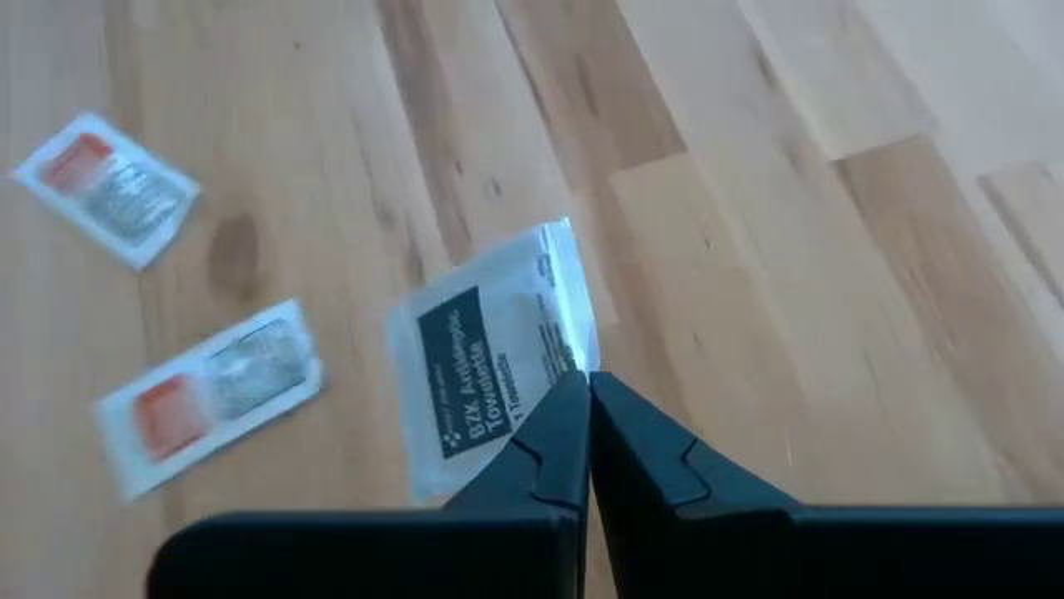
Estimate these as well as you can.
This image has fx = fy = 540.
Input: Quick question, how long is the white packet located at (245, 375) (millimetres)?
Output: about 63 millimeters
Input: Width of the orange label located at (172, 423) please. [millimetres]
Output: about 16 millimeters
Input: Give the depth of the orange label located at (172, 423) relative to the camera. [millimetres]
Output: about 151 millimeters
